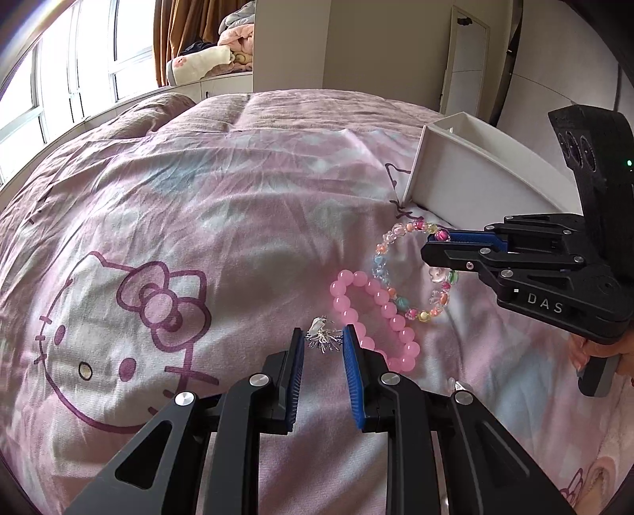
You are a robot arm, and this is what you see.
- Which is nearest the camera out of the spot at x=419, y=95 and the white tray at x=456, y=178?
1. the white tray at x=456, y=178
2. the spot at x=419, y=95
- 1
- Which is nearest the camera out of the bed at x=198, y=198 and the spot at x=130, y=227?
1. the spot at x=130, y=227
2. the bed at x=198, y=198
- 1
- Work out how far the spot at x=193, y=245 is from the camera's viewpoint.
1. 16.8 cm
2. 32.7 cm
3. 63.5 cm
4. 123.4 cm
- 1
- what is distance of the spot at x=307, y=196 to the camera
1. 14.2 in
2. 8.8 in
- 2
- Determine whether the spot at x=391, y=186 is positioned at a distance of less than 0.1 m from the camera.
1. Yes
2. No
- 2
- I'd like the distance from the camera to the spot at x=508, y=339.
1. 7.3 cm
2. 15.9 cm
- 2
